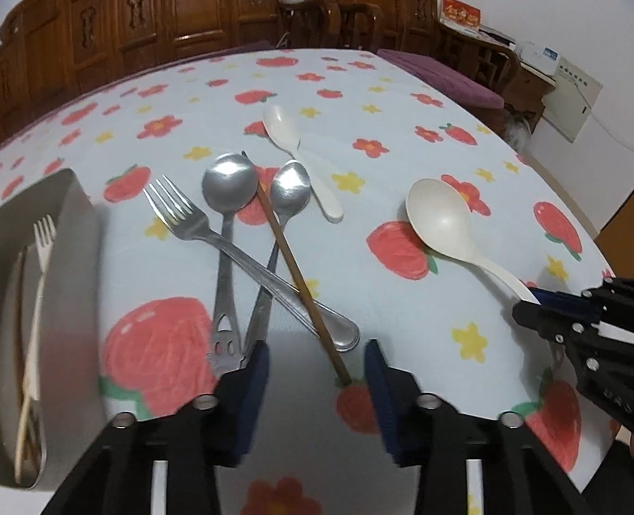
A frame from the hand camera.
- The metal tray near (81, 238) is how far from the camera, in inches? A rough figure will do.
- 5 in
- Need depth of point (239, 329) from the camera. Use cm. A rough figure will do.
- 15 cm
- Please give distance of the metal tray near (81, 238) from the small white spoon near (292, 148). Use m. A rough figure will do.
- 0.19 m
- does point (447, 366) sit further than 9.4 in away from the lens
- nope
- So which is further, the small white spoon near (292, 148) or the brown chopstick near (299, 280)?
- the small white spoon
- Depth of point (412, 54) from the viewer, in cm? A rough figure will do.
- 104 cm
